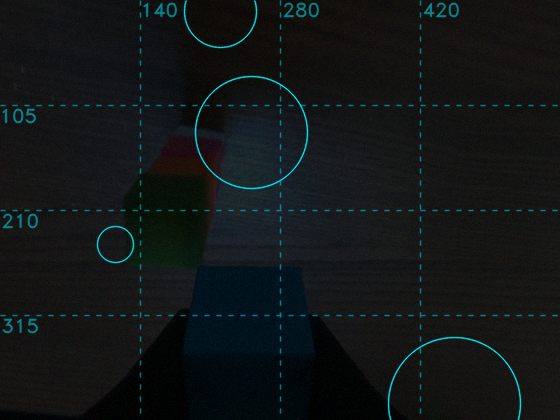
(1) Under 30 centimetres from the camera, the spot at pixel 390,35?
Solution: Yes.
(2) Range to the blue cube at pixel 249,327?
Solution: About 8 centimetres.
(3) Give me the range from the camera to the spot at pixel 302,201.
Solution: I'd estimate 24 centimetres.
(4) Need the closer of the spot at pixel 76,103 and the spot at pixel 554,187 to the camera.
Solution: Going with the spot at pixel 76,103.
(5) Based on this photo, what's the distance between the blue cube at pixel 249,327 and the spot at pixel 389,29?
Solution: That's roughly 18 centimetres.
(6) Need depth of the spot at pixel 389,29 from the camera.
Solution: The depth is 21 centimetres.
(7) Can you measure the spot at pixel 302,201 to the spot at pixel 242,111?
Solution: It comes to 7 centimetres.
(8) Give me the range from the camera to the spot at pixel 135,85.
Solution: 21 centimetres from the camera.
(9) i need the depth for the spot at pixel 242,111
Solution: 22 centimetres.
